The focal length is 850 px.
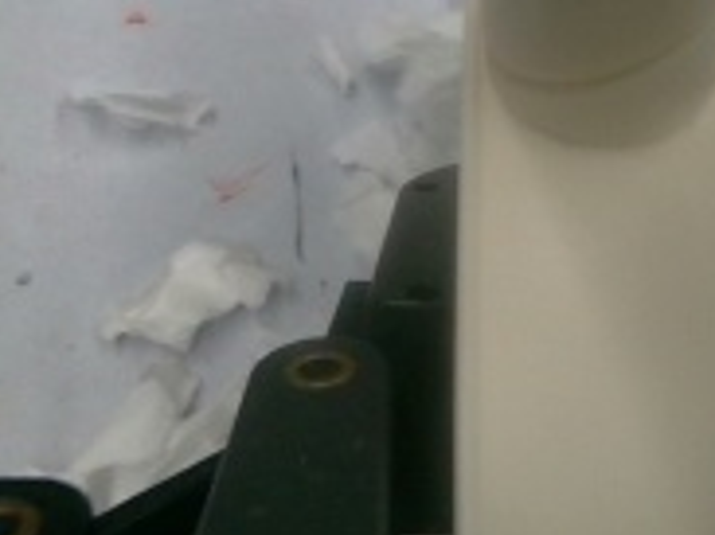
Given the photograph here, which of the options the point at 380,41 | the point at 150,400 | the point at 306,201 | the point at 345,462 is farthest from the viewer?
the point at 380,41

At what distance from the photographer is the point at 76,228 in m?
0.15

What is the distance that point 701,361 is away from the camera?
0.241ft

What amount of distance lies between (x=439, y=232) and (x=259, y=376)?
0.096 feet

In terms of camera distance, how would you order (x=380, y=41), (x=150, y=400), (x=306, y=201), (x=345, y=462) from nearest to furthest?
(x=345, y=462), (x=150, y=400), (x=306, y=201), (x=380, y=41)

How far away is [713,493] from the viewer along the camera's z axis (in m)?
0.07

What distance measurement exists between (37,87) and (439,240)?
0.10 meters

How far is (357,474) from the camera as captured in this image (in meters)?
0.06

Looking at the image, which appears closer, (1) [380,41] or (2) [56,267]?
(2) [56,267]

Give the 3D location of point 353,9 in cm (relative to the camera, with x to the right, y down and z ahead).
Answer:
(0.0, -5.7, 18.7)

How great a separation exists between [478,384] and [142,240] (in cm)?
9.4

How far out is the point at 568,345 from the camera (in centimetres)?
7.7

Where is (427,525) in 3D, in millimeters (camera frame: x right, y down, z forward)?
(7, 23, 77)

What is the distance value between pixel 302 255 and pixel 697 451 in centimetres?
9.9

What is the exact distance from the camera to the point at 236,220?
6.29 inches

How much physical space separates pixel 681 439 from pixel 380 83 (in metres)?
0.12

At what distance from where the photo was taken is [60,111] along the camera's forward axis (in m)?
0.17

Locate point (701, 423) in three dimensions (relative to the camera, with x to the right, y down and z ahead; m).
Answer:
(0.030, 0.014, 0.070)

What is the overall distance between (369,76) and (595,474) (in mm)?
126

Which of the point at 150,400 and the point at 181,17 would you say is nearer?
the point at 150,400

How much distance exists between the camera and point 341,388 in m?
0.07

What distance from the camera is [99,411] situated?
142 millimetres

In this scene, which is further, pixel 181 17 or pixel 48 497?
pixel 181 17
